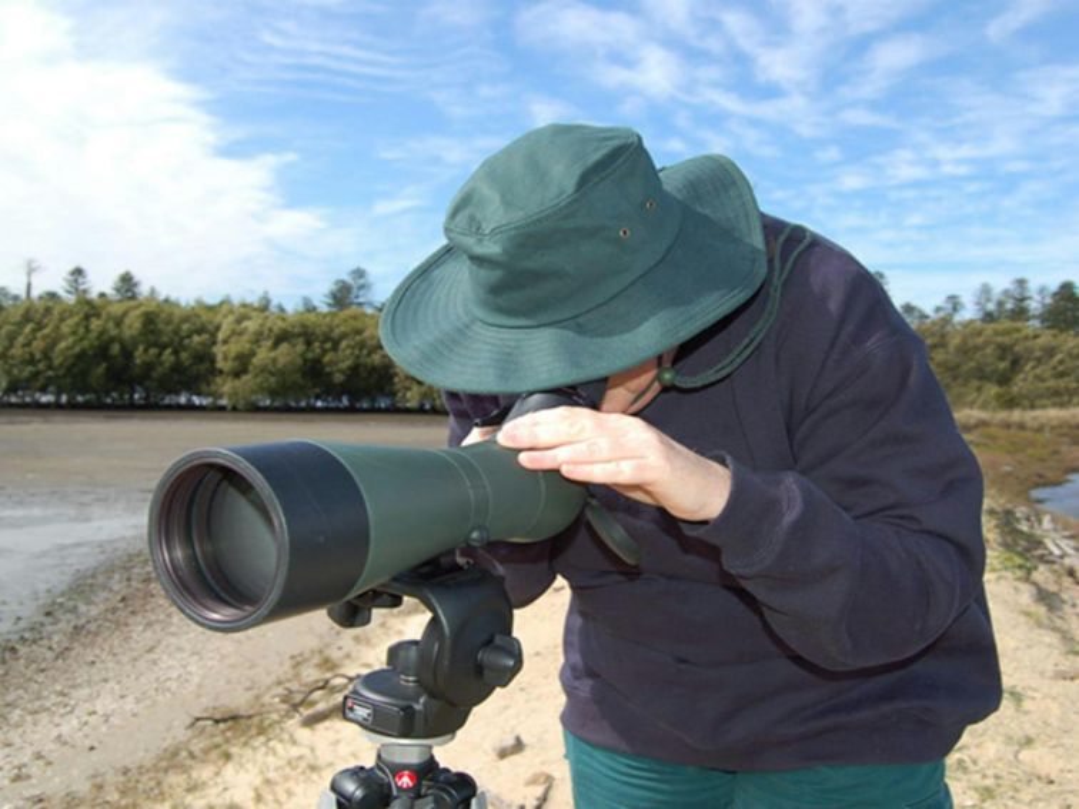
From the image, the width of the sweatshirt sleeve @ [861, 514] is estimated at 0.2 m.
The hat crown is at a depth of 1.2 m.
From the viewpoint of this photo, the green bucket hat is 1.3 m away.
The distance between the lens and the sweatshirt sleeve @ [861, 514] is 1.3 m.
